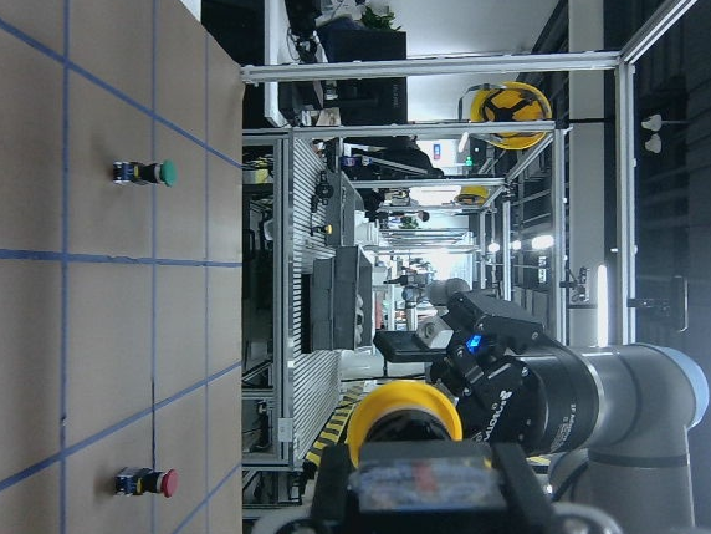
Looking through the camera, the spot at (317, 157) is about 2.591 m away.
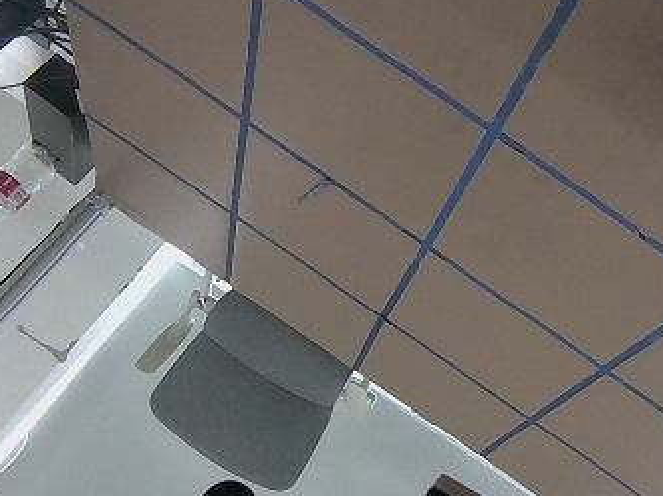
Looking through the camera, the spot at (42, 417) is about 2.500 m away.
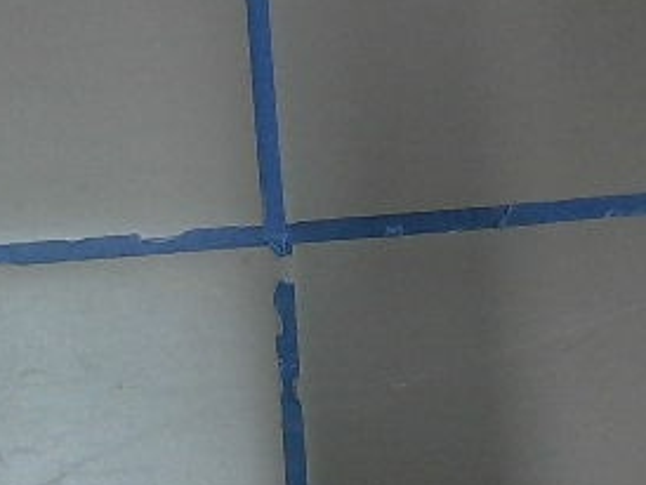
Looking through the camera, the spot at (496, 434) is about 0.513 m away.
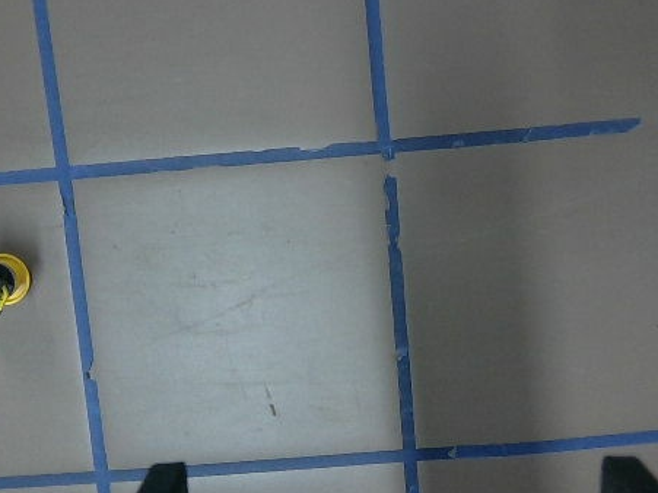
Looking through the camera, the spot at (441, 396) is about 0.519 m away.
